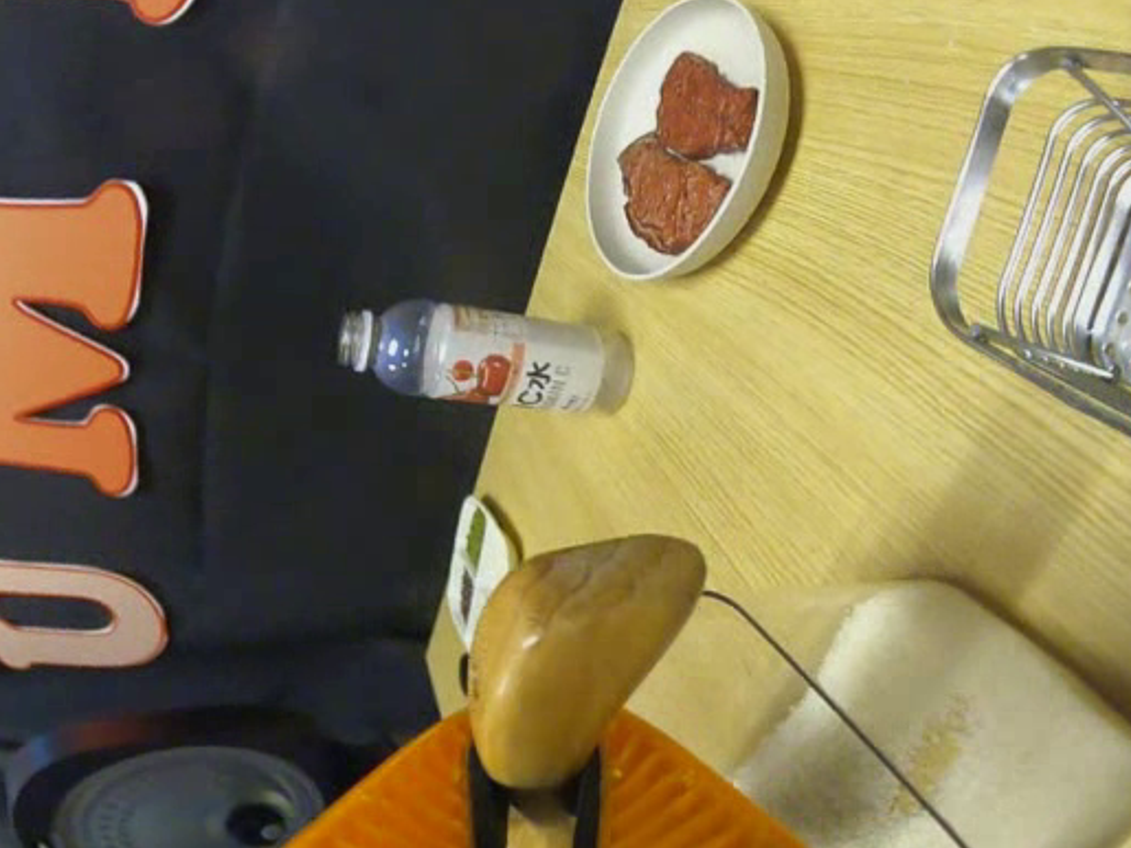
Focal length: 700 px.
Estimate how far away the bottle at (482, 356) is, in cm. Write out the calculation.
Real size ~ 18.8 cm
Edge pixels: (338, 336), (630, 377)
Size in pixels = sqrt((630 - 338)**2 + (377 - 336)**2) = 295 px
Distance = focal length * real size / size in pixels = 700 * 18.8 / 295 = 44.6 cm
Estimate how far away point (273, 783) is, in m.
0.353
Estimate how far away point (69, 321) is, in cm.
56.5
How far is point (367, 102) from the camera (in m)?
0.555
